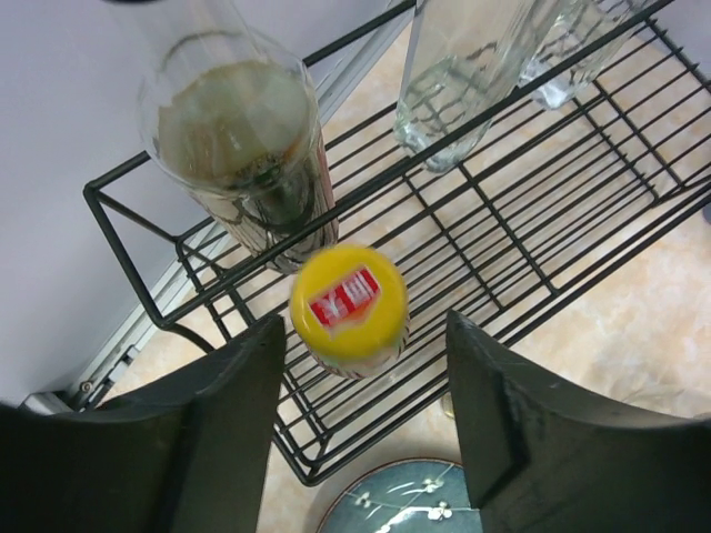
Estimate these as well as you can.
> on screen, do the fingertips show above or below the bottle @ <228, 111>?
Below.
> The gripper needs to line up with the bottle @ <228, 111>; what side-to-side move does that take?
Left 0.045 metres.
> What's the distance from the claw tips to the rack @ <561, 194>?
About 0.401 metres.
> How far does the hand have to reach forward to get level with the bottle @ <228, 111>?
About 0.049 metres.
